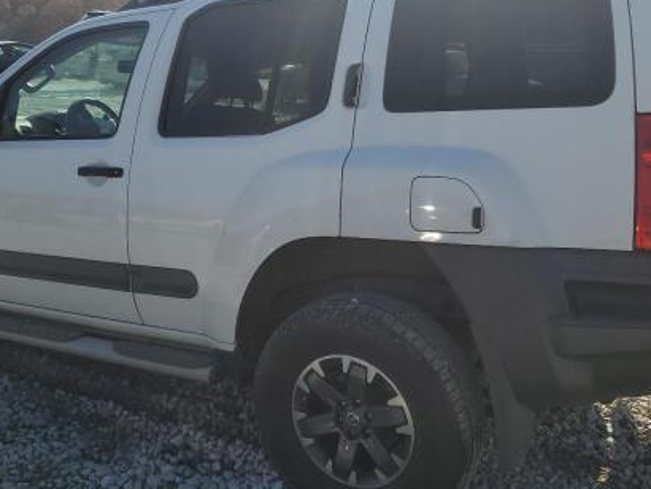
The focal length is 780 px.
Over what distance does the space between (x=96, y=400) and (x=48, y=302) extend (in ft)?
1.88

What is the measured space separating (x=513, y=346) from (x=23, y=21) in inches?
3227

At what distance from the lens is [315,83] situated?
294 cm

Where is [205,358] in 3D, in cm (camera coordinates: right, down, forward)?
(-50, 47, 327)

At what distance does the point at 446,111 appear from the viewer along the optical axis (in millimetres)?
2666

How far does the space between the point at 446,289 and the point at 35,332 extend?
2017 mm

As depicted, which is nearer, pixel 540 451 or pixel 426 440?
pixel 426 440

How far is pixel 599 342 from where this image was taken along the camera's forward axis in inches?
96.5

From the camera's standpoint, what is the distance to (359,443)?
283 centimetres

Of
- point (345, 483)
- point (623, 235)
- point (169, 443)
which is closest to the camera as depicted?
point (623, 235)

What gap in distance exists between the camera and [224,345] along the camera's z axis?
3222 millimetres

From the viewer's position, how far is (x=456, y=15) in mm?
2741

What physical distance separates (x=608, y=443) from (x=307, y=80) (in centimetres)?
208

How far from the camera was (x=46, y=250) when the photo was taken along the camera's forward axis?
11.7 ft

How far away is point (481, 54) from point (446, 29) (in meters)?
0.17

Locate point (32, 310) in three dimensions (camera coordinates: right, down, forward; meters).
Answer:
(-1.44, 0.32, 3.79)

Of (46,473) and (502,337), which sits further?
(46,473)

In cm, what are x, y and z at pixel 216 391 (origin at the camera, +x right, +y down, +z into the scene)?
(-56, 76, 406)

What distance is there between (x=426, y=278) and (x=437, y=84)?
693mm

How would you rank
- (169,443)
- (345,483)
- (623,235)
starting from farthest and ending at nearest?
(169,443) > (345,483) > (623,235)

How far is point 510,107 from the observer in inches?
101

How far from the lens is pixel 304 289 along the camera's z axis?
3147mm

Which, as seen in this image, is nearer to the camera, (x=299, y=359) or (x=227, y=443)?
(x=299, y=359)
